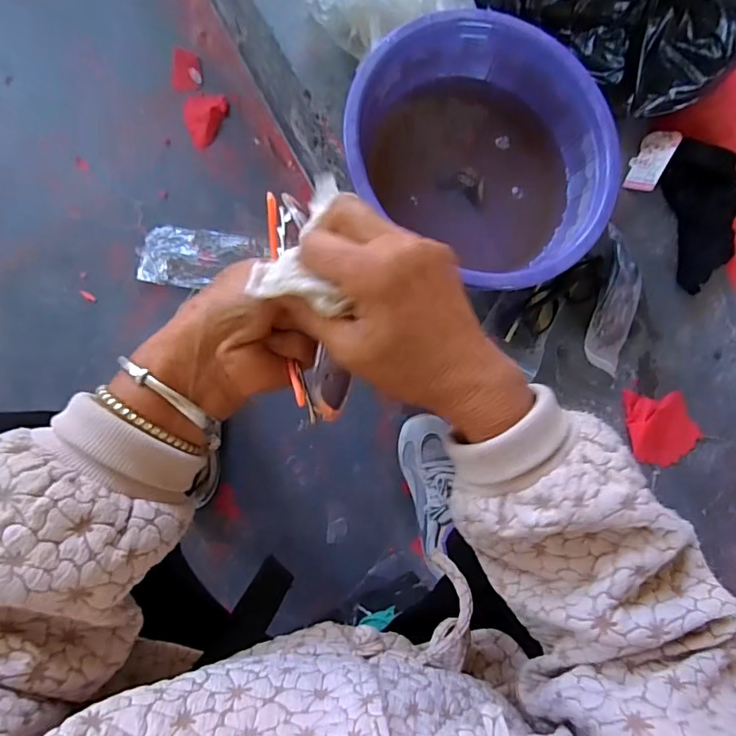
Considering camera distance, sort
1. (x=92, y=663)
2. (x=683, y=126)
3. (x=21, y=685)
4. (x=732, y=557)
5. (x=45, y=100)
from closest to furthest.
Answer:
(x=21, y=685) → (x=92, y=663) → (x=732, y=557) → (x=683, y=126) → (x=45, y=100)

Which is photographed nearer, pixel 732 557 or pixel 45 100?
pixel 732 557

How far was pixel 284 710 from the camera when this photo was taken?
0.703 feet

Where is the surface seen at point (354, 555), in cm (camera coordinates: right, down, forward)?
(-1.7, 28.2, 71.7)

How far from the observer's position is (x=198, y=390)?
0.890 ft

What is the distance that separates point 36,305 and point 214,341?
0.610 m

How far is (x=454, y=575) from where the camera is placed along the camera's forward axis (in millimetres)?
328

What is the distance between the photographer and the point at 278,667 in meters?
0.242

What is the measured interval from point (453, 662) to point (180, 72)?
88.0 centimetres

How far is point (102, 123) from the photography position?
0.812 meters

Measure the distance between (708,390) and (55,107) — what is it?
99.6 cm

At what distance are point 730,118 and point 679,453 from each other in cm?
47.6

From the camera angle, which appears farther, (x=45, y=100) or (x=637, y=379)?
(x=45, y=100)

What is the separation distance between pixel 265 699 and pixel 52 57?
0.941 meters

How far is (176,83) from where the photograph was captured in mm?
827

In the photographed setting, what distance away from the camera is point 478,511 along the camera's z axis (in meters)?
0.252

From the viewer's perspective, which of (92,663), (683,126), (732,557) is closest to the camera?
(92,663)

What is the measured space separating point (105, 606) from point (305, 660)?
100mm

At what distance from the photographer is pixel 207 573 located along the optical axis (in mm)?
679

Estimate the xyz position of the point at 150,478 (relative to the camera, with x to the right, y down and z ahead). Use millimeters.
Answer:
(-111, 60, 265)

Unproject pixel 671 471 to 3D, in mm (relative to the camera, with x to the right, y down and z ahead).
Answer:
(384, 135, 593)

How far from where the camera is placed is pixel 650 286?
26.01 inches

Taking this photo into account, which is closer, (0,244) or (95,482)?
(95,482)
